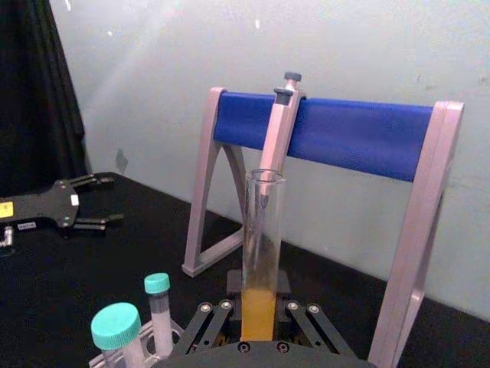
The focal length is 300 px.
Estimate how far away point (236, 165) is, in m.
0.482
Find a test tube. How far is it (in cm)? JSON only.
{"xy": [116, 325], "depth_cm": 21.9}
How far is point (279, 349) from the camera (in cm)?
10.0
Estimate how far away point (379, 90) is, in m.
0.382
